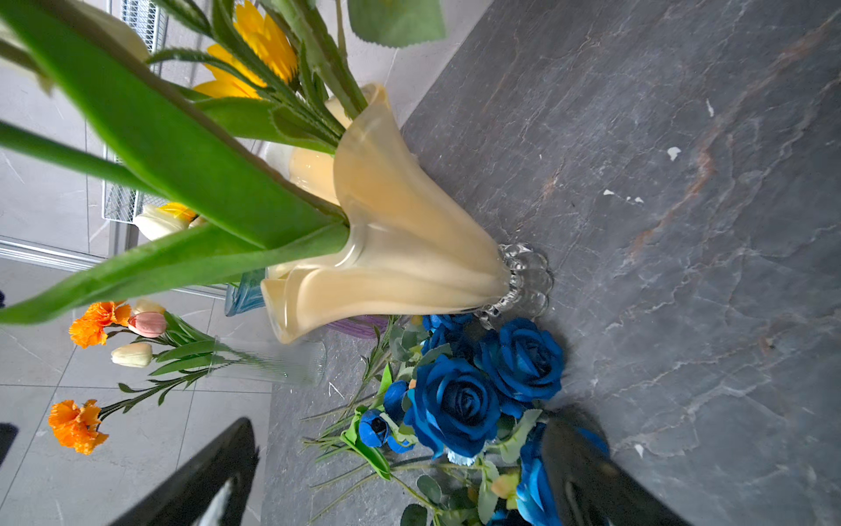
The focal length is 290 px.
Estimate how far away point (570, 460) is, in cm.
8.4
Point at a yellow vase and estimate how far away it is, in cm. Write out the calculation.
Position in the image: (418, 261)
Opposite edges: (270, 318), (443, 191)
Apparent size = sqrt((443 - 270)**2 + (318 - 191)**2) = 215 px
True size ~ 12.6 cm
Distance from the camera = focal length * true size / apparent size = 290 * 12.6 / 215 = 17.0 cm
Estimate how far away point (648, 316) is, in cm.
21.6
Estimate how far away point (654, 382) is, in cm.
20.5
